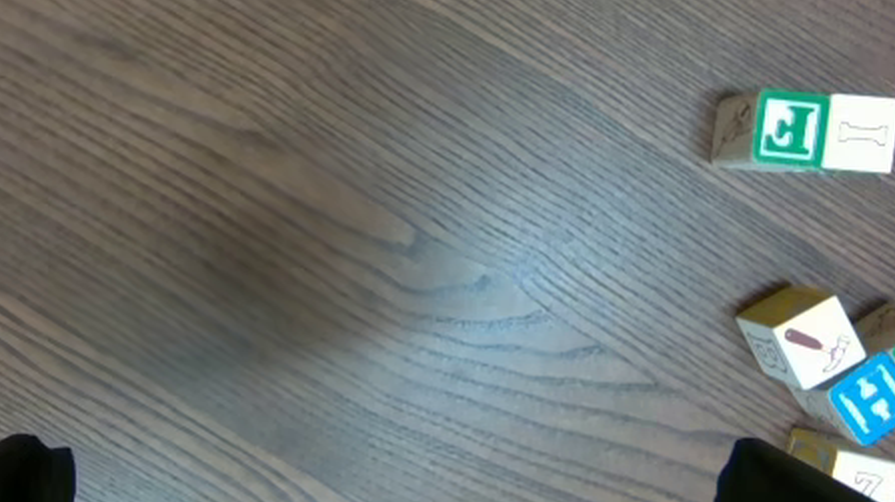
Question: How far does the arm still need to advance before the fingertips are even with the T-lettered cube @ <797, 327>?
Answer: ~0.157 meters

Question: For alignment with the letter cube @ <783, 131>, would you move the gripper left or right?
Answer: Right

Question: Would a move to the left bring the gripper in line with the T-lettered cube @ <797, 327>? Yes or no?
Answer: No

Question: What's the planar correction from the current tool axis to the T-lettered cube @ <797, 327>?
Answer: Right 0.179 meters, down 0.077 meters

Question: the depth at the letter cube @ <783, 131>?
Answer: ~0.263 meters

